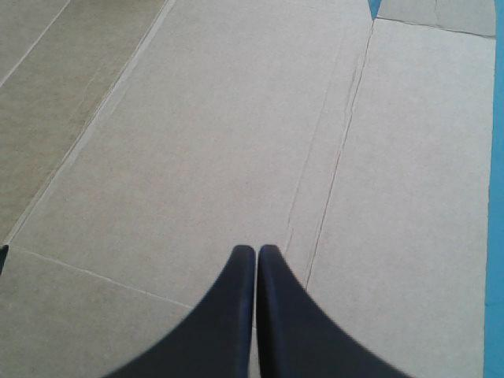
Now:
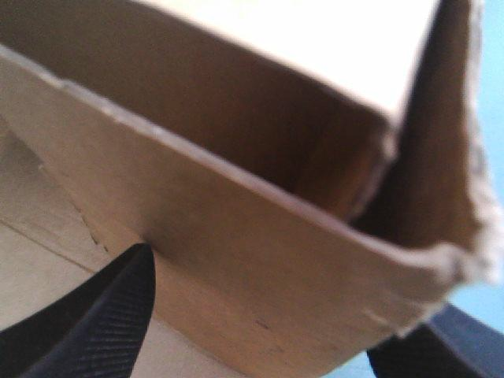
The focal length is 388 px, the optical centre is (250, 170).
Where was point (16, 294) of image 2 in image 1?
[57, 105]
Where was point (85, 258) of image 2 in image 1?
[97, 75]
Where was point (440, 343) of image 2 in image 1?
on the gripper
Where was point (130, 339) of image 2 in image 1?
on the gripper
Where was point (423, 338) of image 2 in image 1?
on the gripper
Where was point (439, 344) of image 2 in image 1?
on the gripper
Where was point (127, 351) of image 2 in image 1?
on the gripper
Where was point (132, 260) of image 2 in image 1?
on the gripper
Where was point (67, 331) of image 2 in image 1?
on the gripper
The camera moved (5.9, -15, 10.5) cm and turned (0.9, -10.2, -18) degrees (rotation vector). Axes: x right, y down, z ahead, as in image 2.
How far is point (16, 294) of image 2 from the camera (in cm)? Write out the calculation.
Same point in image 1: (57, 105)
Lens distortion: small
Corrected for the turn = (57, 105) rotated by (-0.9, 10.2, 18) degrees = (162, 73)
Disparity in y = 73 − 294 = -221 px
Pixels from centre = 73 − 170 = -97 px
Depth = (focal length × move down − pixels from centre × move ahead) / disparity = (388 × (-15) − (-97) × 10.5) / (-221) = (-5820 − (-1018.5)) / (-221) = -4801.5 / (-221) = 21.7 cm
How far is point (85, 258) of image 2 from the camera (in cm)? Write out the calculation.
Same point in image 1: (97, 75)
Lens distortion: small
Corrected for the turn = (97, 75) rotated by (-0.9, 10.2, 18) degrees = (205, 55)
Disparity in y = 55 − 258 = -203 px
Pixels from centre = 55 − 170 = -115 px
Depth = (focal length × move down − pixels from centre × move ahead) / disparity = (388 × (-15) − (-115) × 10.5) / (-203) = (-5820 − (-1207.5)) / (-203) = -4612.5 / (-203) = 22.7 cm
